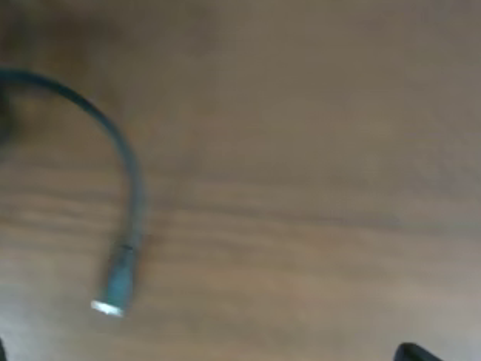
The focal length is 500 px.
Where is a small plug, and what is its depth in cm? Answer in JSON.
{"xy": [111, 304], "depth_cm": 31.0}
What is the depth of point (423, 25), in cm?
27.0
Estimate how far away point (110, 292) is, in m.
0.310
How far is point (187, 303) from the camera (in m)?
0.298
